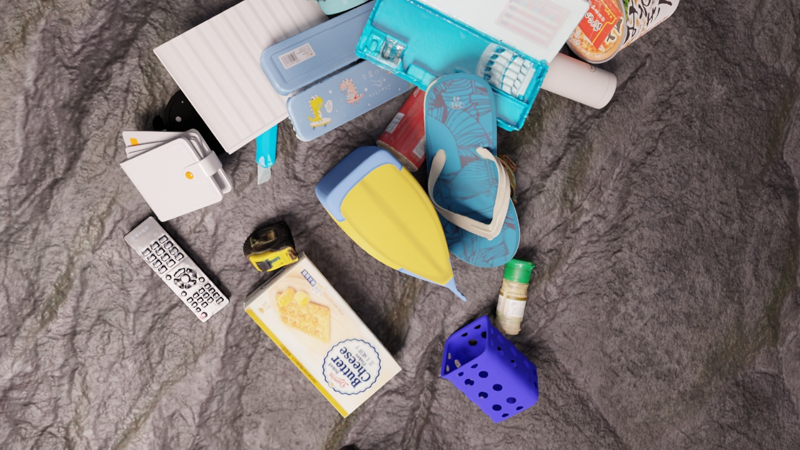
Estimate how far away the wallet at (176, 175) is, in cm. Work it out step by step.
Edge pixels: (126, 175), (227, 175)
True span ≈ 12.0 cm
Apparent span = 227 - 126 = 101 px
Focal length ≈ 570 px
Distance = focal length · true span / apparent span = 570 · 12.0 / 101 = 67.7 cm
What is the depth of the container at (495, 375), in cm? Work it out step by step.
Edge pixels: (453, 333), (527, 409)
True span ≈ 15.0 cm
Apparent span = √((527 - 453)² + (409 - 333)²) = 106 px
Distance = focal length · true span / apparent span = 570 · 15.0 / 106 = 80.7 cm
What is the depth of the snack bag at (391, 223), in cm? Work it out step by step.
Edge pixels: (334, 166), (466, 299)
True span ≈ 23.7 cm
Apparent span = √((466 - 334)² + (299 - 166)²) = 187 px
Distance = focal length · true span / apparent span = 570 · 23.7 / 187 = 72.2 cm
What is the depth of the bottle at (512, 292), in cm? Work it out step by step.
Edge pixels: (520, 259), (504, 334)
True span ≈ 11.1 cm
Apparent span = √((520 - 504)² + (334 - 259)²) = 77 px
Distance = focal length · true span / apparent span = 570 · 11.1 / 77 = 82.2 cm
